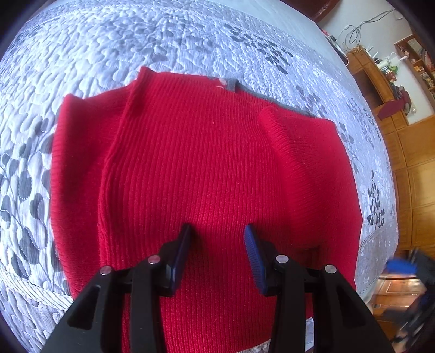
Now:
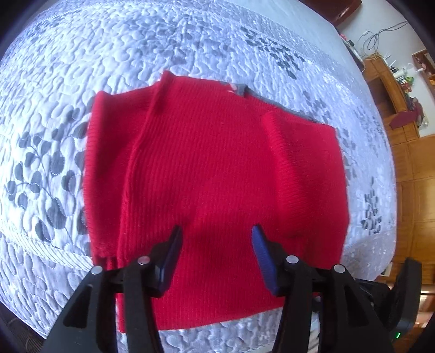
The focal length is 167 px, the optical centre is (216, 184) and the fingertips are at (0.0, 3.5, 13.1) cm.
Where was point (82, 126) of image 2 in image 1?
[50, 139]
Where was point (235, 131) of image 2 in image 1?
[229, 131]
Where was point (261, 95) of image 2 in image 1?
[253, 91]
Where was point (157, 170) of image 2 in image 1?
[137, 186]
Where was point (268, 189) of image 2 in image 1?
[275, 195]
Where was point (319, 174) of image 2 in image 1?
[327, 173]
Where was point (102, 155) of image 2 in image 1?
[69, 172]
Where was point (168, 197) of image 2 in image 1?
[153, 219]
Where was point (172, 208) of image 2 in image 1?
[159, 234]
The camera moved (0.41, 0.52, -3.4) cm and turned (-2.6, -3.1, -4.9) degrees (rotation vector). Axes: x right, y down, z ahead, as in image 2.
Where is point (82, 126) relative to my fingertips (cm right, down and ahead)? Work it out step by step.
Match in image 1: (50, 139)
Lens distortion: too large to triangulate
Estimated depth ~ 12.5 cm
Right of the camera ~ -14.1 cm
Down from the camera ~ -6.1 cm
Offset = (right, down, depth) - fingertips = (-14.1, -6.1, 12.5) - (0.0, 3.5, 13.1) = (-14.1, -9.6, -0.6) cm
If I closed now, would that point be between the fingertips? no
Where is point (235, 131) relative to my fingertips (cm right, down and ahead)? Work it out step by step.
Match in image 1: (229, 131)
Lens distortion: small
With the camera's turn undone = (229, 131) rotated by (2.6, 3.1, 4.9) degrees = (243, 124)
Disparity in x = 243 - 235 = 8 px, too small to triangulate
Estimated depth ~ 17.3 cm
Right of the camera ~ 2.1 cm
Down from the camera ~ -5.8 cm
Offset = (right, down, depth) - fingertips = (2.1, -5.8, 17.3) - (0.0, 3.5, 13.1) = (2.1, -9.3, 4.2) cm
If I closed now, would that point be between the fingertips? no
